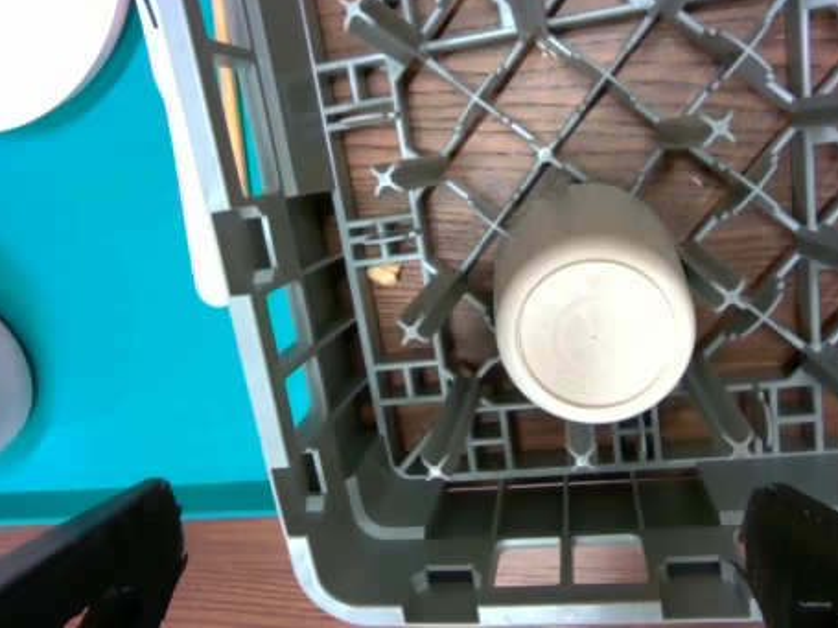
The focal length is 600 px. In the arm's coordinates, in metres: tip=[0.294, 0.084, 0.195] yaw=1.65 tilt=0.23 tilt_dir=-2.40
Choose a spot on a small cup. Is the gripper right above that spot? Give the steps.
Small cup: at (595, 326)
Going straight down, the gripper lands at: (504, 342)
Gap right in the image ≈ 0.027 m
Gap up in the image ≈ 0.006 m
Image right, in the arm's axes = (cos(yaw), sin(yaw)) = (cos(1.65), sin(1.65)) = (-0.079, 0.997)
Image up, in the arm's axes = (-sin(yaw), cos(yaw)) = (-0.997, -0.079)
Move = gap right × image right + gap up × image up = 0.027 × (-0.079, 0.997) + 0.006 × (-0.997, -0.079) = (-0.008, 0.026) m
Goal = tip + move = (0.294, 0.084) + (-0.008, 0.026) = (0.286, 0.110) m
Length of the move = √((-0.008)² + 0.026²) = 0.027 m
Lined up (within 0.02 m)? 0.027 ≥ 0.02, so no
